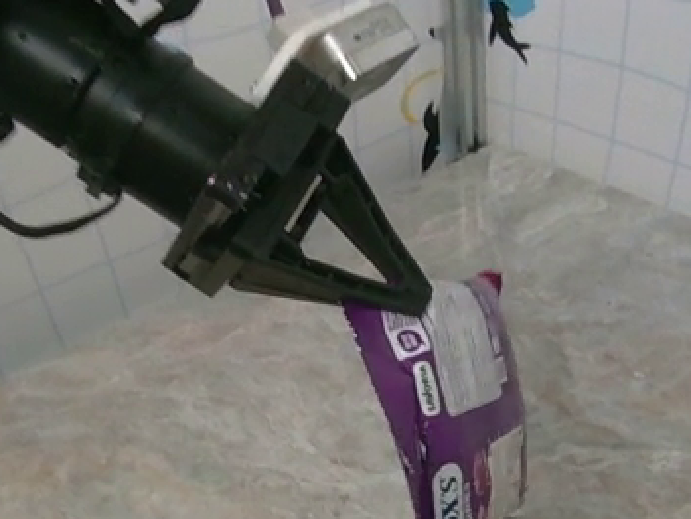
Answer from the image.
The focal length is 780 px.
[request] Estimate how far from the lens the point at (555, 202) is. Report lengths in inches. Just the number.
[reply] 31.3
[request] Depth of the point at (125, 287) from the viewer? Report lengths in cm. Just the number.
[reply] 77.1
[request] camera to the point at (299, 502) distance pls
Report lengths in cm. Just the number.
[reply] 51.1
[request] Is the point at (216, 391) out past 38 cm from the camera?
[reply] yep
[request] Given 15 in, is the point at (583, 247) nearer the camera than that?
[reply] nope
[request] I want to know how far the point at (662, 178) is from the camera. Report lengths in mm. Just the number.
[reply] 779
